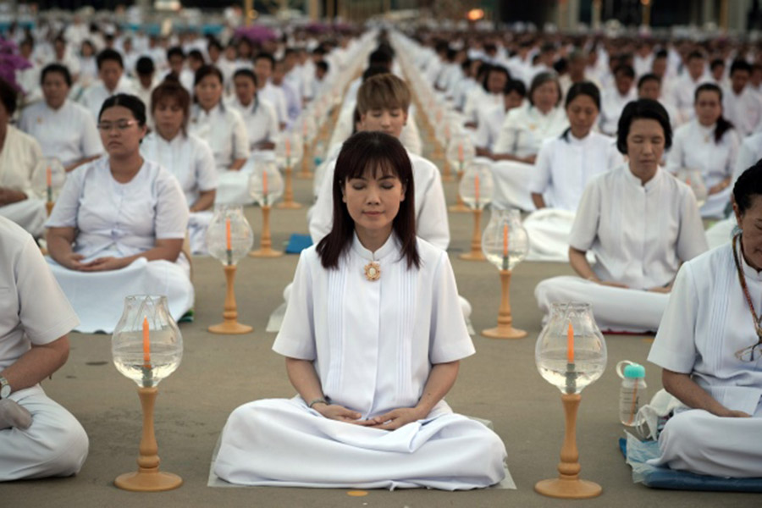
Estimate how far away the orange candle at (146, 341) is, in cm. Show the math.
Endpoints: (145, 316), (147, 366)
Real size ~ 13.9 cm
Size in the image = sqrt((147 - 145)**2 + (366 - 316)**2) = 50 px
Focal length ~ 2070 px
Depth = focal length * real size / size in the image = 2070 * 13.9 / 50 = 575.5 cm
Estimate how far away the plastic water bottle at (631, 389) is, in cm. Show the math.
Endpoints: (626, 360), (631, 427)
Real size ~ 23.1 cm
Size in the image = sqrt((631 - 626)**2 + (427 - 360)**2) = 67 px
Depth = focal length * real size / size in the image = 2070 * 23.1 / 67 = 713.7 cm
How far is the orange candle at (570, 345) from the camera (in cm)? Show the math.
Endpoints: (570, 322), (570, 363)
Real size ~ 11.5 cm
Size in the image = 363 - 322 = 41 px
Depth = focal length * real size / size in the image = 2070 * 11.5 / 41 = 580.6 cm
